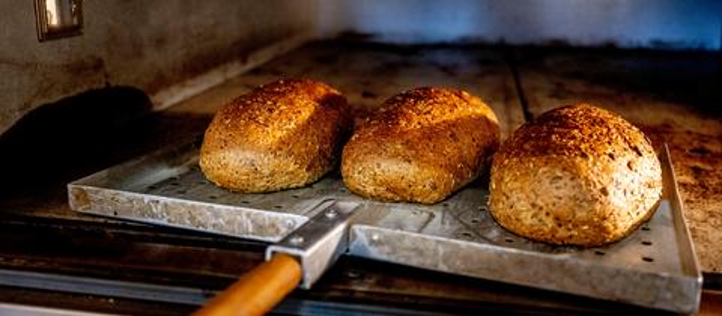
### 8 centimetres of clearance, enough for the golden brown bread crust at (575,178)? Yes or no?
No

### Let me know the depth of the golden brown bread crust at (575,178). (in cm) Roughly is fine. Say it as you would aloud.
One hundred seven centimetres

